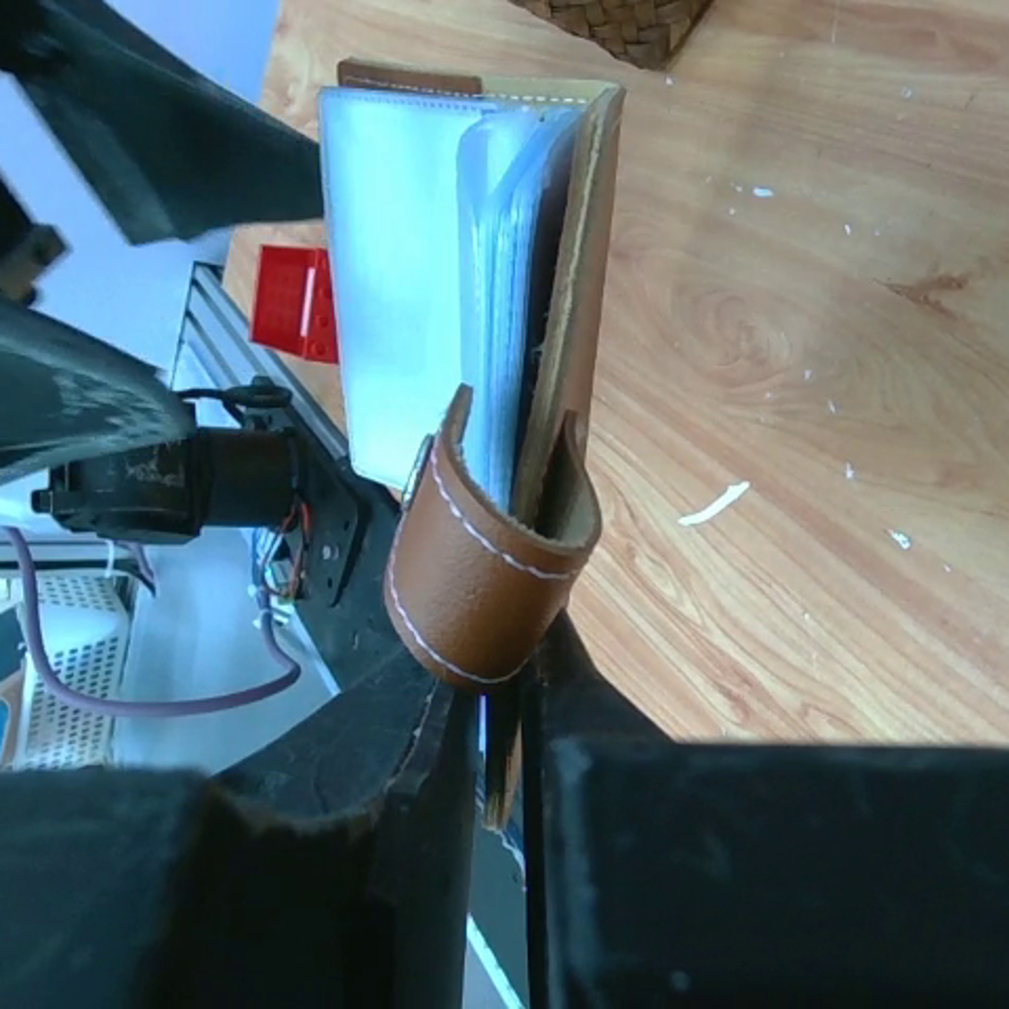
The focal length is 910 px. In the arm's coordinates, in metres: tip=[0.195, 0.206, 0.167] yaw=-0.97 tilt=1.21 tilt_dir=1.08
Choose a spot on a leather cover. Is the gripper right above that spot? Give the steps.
Leather cover: pixel (484, 566)
Going straight down, the gripper lands at: (959, 598)
Offset right in the picture ≈ 0.041 m (as if seen from straight overhead; perspective puts the point's pixel left of the landing spot)
Offset up in the picture ≈ 0.005 m
Picture right, in the arm's axes = (cos(yaw), sin(yaw)) = (cos(-0.97), sin(-0.97)) = (0.565, -0.825)
Picture up, in the arm's axes = (-sin(yaw), cos(yaw)) = (0.825, 0.565)
Move = offset right × picture right + offset up × picture up = 0.041 × (0.565, -0.825) + 0.005 × (0.825, 0.565) = (0.027, -0.031) m
New position = tip + move = (0.195, 0.206) + (0.027, -0.031) = (0.222, 0.175) m
Distance to move = √(0.027² + (-0.031)²) = 0.041 m
Lined up (within 0.02 m)? 0.041 ≥ 0.02, so no
